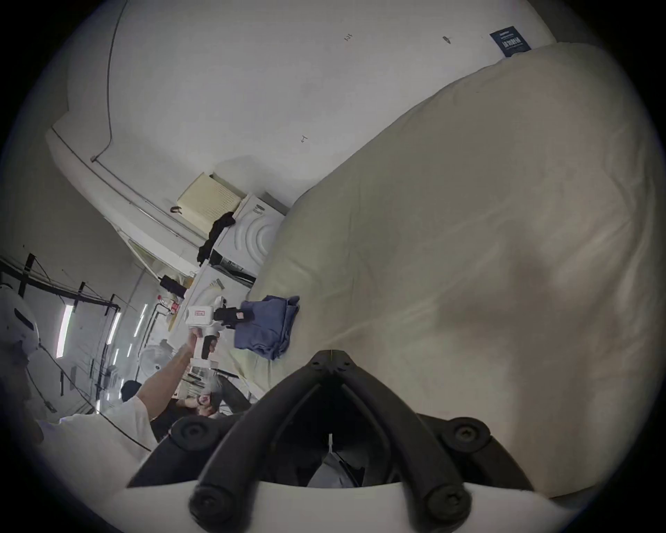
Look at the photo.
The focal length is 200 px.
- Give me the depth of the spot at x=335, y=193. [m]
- Depth: 0.742 m.
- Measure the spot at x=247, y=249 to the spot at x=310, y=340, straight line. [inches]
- Approximately 41.4 in.
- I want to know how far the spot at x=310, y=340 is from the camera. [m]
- 0.374 m.
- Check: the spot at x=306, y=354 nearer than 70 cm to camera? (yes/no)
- yes
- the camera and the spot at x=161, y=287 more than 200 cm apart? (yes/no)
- no
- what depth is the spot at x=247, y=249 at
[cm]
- About 124.4 cm from the camera.
